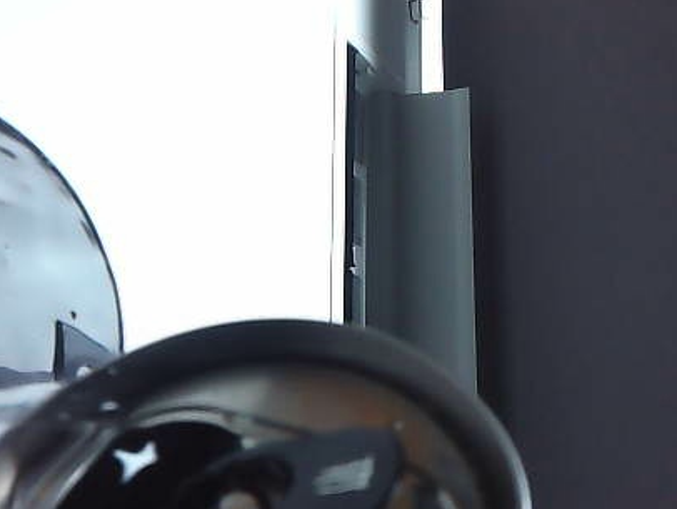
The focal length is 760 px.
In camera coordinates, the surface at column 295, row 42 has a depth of 42.3 cm.
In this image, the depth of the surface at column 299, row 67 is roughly 42.4 cm.
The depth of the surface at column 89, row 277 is 14.0 cm.
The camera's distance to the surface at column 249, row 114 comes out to 37.2 cm.
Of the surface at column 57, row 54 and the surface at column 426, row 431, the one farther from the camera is the surface at column 57, row 54.
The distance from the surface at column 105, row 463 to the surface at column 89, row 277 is 7.1 cm.
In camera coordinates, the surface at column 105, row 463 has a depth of 7.5 cm.
